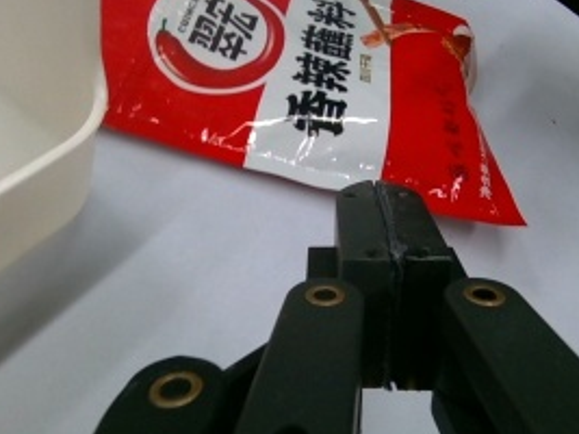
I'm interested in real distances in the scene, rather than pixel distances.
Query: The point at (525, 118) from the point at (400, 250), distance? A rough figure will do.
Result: about 233 millimetres
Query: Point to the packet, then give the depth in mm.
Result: (302, 74), 227 millimetres
